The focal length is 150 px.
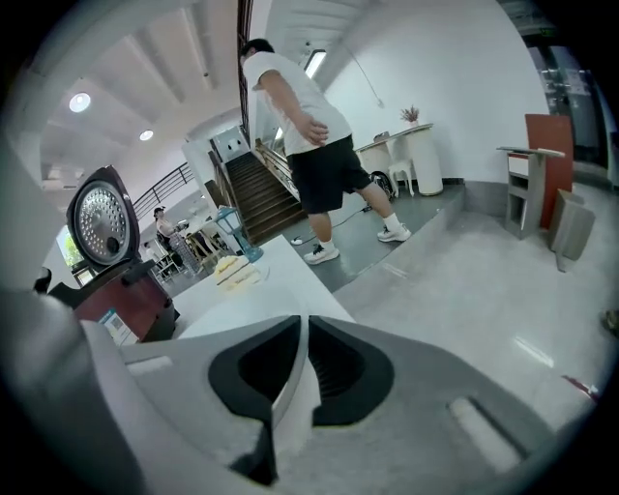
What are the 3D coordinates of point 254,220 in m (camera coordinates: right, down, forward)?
(-1.033, -0.438, 2.804)

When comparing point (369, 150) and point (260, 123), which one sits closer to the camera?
point (369, 150)

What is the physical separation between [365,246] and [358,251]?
0.280ft

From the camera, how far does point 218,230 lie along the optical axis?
7.597 ft

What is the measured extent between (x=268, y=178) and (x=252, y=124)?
144.6 centimetres

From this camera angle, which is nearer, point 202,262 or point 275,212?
point 202,262

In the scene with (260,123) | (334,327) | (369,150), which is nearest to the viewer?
(334,327)

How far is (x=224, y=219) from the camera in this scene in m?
0.370

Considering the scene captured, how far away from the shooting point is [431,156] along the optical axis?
1.146 metres

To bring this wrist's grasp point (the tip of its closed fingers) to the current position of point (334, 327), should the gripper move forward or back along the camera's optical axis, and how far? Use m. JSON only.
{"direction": "back", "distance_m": 0.018}

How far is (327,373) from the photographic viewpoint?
83mm

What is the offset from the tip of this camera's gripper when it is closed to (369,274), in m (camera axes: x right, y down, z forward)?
(0.389, 0.136, 0.723)

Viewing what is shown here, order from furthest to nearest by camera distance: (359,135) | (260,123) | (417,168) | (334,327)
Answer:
1. (260,123)
2. (359,135)
3. (417,168)
4. (334,327)

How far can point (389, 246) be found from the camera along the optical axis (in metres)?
1.019

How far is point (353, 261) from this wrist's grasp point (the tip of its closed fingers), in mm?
1045

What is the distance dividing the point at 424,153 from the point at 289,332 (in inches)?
77.88

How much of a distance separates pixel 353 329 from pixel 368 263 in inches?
39.01

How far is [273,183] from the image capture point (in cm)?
344.3

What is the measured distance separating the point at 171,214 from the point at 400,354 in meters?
6.462

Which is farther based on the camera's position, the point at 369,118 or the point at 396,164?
the point at 369,118

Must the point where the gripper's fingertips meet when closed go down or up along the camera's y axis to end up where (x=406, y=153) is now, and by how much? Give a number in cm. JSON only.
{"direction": "up", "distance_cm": 114.8}

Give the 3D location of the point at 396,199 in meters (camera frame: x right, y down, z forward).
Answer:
(1.136, -0.550, 1.647)

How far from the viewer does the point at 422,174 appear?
4.356 feet

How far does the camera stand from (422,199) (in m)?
1.366

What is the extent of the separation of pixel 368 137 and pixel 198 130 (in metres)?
5.827

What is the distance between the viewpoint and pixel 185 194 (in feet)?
13.895

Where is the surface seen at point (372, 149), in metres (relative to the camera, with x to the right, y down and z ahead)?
(0.901, -1.274, 1.689)
